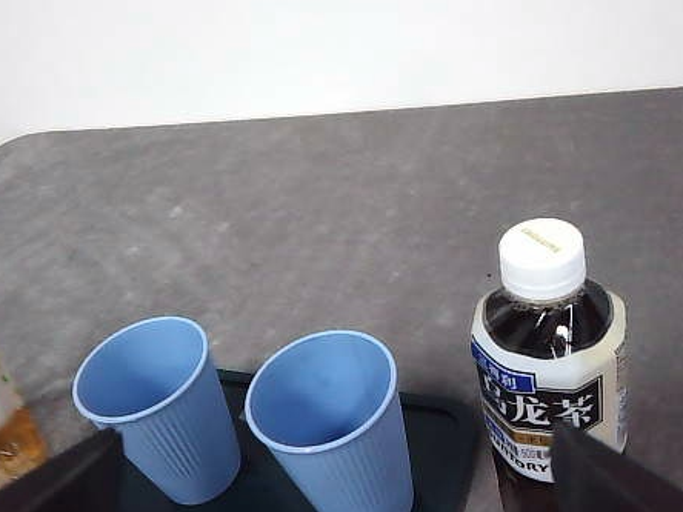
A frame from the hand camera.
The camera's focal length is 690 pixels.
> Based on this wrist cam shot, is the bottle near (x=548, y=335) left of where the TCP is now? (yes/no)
No.
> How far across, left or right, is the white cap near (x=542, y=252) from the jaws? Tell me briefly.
Something like 74 millimetres right.
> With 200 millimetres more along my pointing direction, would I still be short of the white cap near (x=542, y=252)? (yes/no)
No.
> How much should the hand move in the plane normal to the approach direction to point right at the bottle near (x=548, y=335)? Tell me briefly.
The gripper should go 79 millimetres right and 42 millimetres down.
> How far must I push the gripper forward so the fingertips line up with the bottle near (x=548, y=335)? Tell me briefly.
Approx. 131 millimetres.
